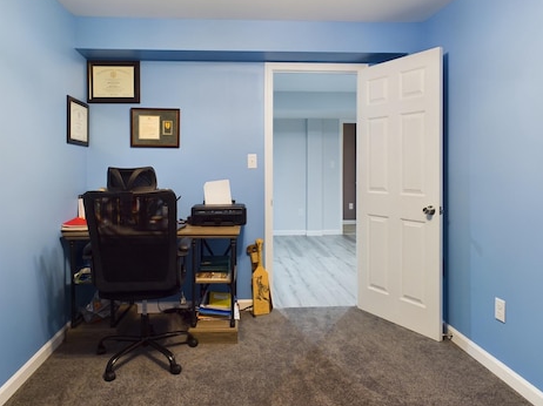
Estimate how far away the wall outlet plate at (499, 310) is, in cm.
183.0
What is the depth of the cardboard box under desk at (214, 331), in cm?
219.1
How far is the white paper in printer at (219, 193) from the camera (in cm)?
255.5
